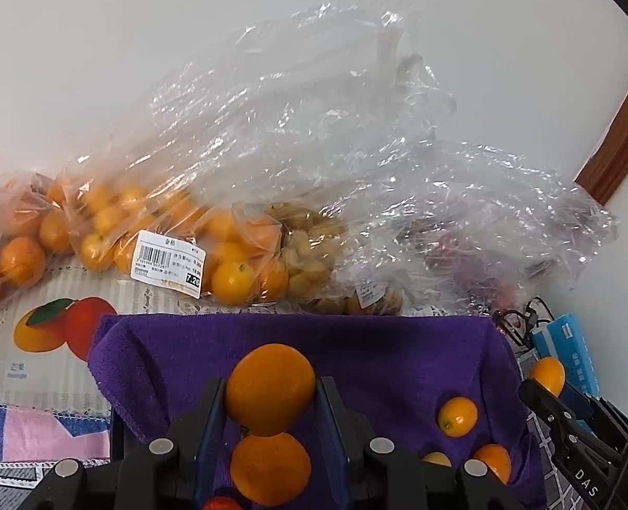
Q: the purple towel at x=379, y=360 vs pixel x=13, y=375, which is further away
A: the purple towel at x=379, y=360
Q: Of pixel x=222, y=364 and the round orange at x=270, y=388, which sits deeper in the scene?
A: pixel x=222, y=364
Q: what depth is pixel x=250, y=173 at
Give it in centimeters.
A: about 21.9 cm
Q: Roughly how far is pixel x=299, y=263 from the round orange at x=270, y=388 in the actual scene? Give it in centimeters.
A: about 15.5 cm
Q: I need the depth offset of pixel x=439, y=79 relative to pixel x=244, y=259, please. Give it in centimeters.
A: about 4.3 cm
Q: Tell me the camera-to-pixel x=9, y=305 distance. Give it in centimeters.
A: about 15.4 cm
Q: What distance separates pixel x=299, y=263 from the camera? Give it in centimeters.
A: about 24.9 cm
